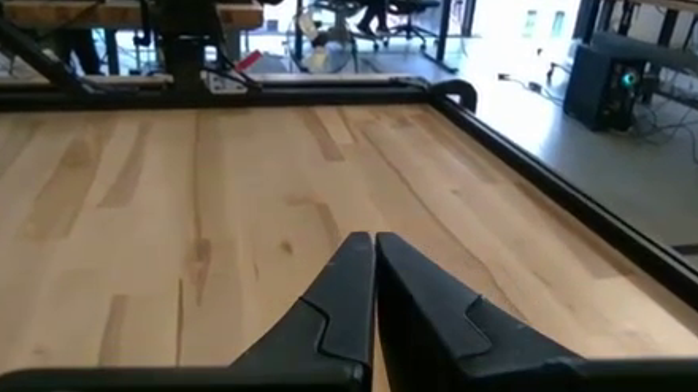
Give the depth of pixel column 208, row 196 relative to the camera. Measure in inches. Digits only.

19

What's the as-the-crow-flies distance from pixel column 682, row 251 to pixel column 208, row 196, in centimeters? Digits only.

217

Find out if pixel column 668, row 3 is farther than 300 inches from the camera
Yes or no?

no

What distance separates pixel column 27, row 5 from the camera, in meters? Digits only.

1.46

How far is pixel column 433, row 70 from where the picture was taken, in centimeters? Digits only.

405

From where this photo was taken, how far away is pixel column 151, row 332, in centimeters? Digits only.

32

